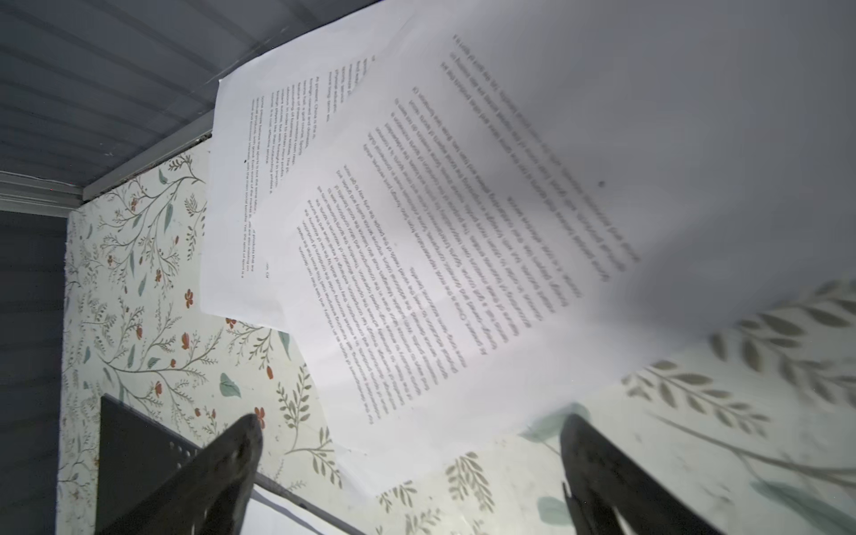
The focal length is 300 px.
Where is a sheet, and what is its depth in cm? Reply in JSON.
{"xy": [283, 95], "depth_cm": 23.7}
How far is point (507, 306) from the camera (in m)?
0.147
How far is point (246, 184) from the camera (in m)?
0.257
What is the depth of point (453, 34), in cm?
16.7
